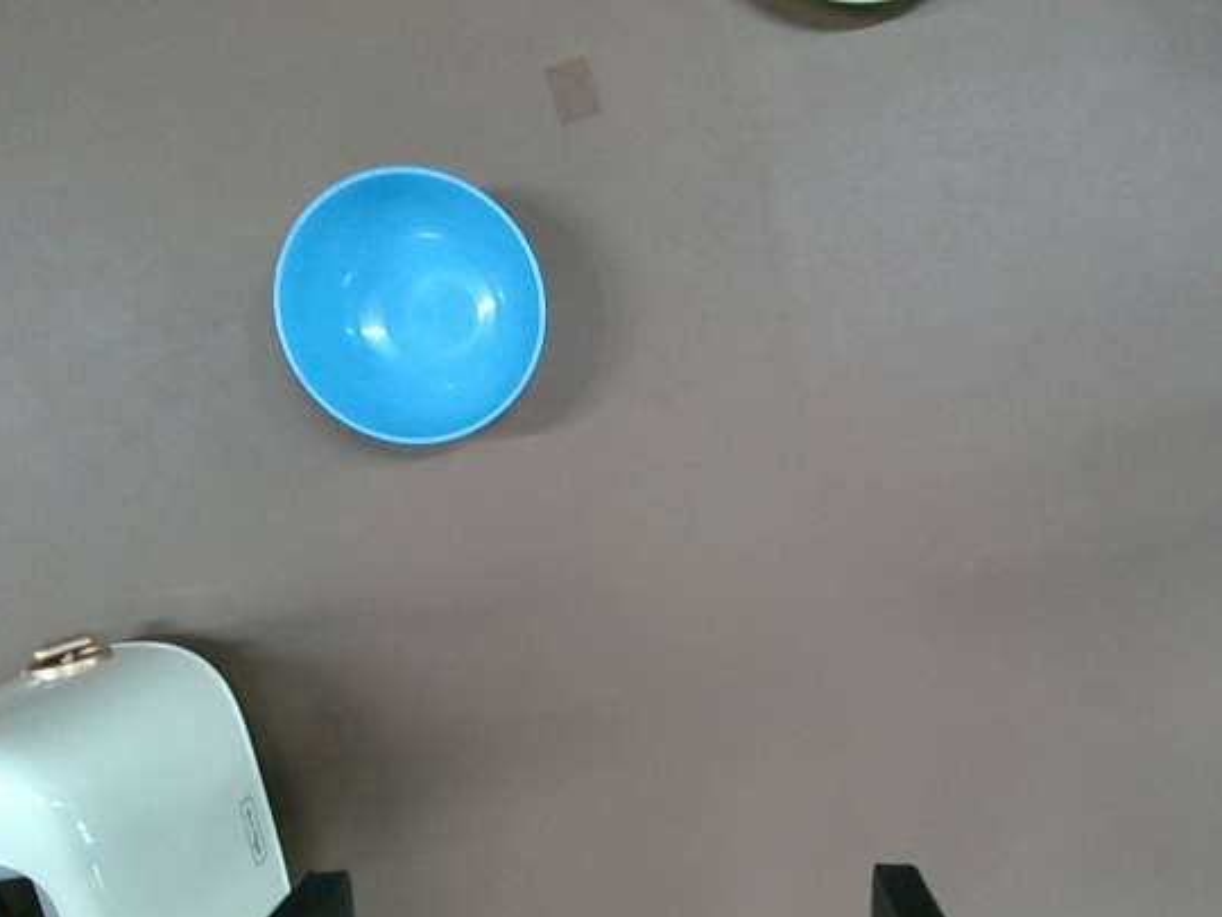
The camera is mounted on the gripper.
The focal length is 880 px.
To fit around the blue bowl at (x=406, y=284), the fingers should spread 13.3 cm.
